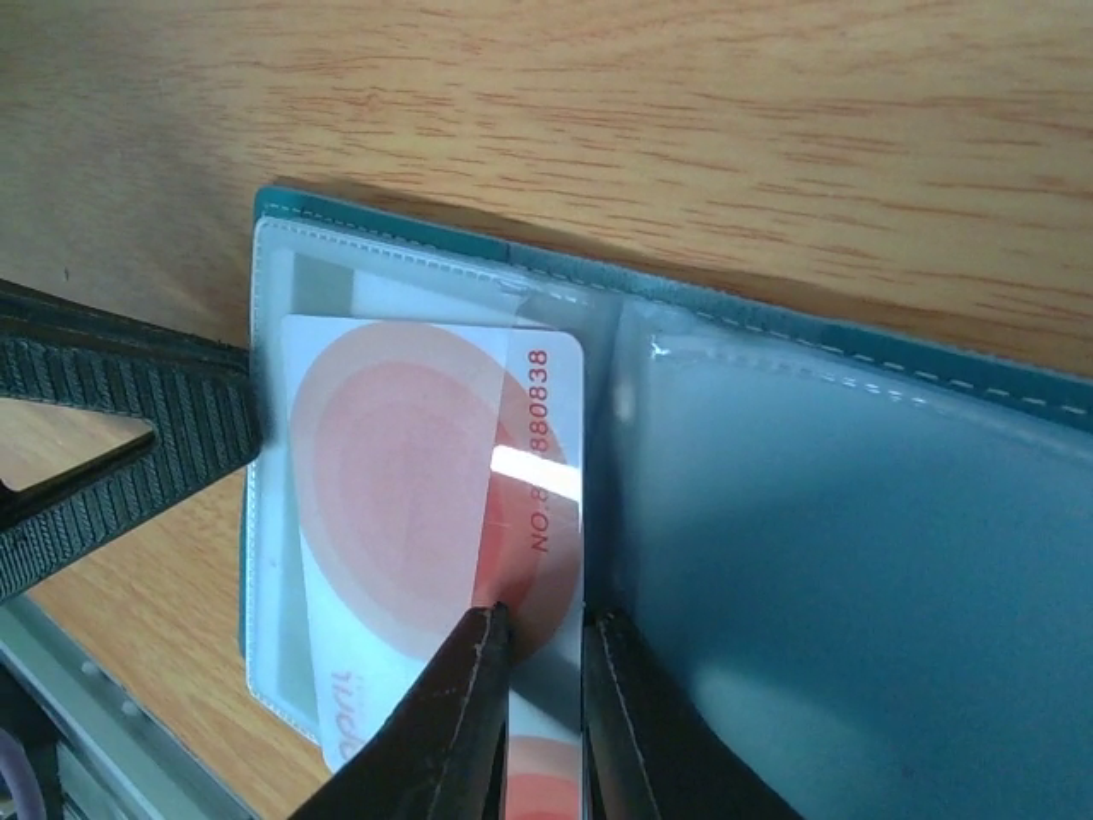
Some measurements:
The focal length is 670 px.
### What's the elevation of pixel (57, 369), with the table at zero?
~3.9 centimetres

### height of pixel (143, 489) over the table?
~3.1 centimetres

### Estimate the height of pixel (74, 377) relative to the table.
~3.7 centimetres

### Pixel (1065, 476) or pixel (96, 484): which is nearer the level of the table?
pixel (1065, 476)

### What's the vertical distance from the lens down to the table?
~7.9 centimetres

